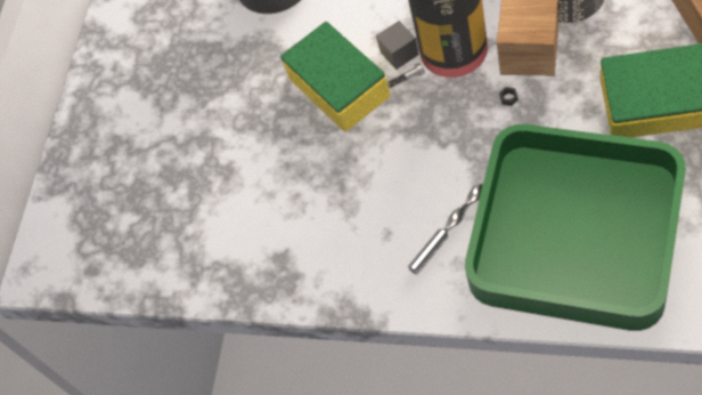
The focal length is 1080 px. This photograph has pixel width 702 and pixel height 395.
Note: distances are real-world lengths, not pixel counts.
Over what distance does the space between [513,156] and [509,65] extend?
94mm

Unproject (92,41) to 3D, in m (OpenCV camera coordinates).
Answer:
(-0.273, -0.165, 1.154)

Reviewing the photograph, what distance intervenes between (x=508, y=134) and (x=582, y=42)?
14.4cm

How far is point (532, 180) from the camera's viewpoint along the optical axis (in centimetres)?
97.5

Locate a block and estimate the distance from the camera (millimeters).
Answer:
[397,45], 1043 millimeters

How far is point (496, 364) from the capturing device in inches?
61.04

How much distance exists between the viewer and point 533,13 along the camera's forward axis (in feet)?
3.287

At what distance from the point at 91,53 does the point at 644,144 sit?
580mm

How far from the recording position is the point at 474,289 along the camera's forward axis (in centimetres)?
91.3

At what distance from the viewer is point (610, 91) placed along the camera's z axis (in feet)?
3.172

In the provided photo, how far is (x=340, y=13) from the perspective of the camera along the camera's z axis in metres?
1.112

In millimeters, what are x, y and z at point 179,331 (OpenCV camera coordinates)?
(-233, 182, 1478)

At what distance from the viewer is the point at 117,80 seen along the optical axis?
3.683ft

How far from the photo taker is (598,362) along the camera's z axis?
4.999ft
